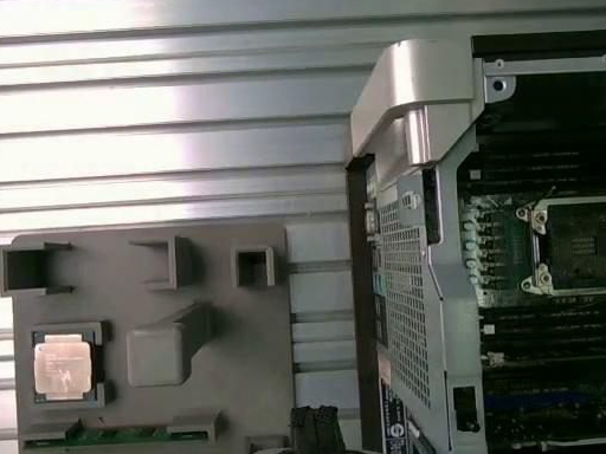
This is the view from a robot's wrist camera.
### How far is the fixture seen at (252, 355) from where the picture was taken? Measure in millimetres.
365 millimetres

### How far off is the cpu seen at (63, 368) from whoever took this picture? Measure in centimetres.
34.2 centimetres

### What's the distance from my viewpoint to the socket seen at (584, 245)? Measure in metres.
0.367 metres

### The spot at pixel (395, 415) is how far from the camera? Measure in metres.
0.354 metres

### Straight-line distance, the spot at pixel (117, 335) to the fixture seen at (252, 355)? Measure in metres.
0.107 metres

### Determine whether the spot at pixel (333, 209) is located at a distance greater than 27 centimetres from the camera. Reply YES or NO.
YES

